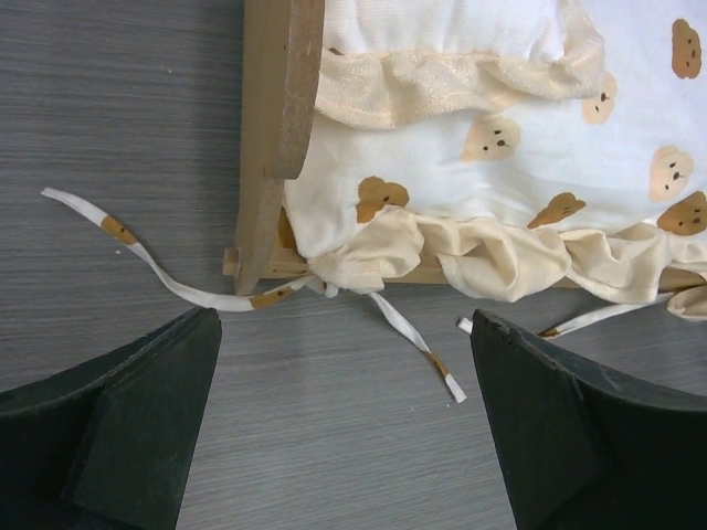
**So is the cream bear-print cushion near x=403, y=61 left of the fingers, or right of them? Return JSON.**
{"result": "right"}

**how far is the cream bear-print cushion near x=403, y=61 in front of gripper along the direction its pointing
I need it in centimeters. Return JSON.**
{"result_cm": 13.1}

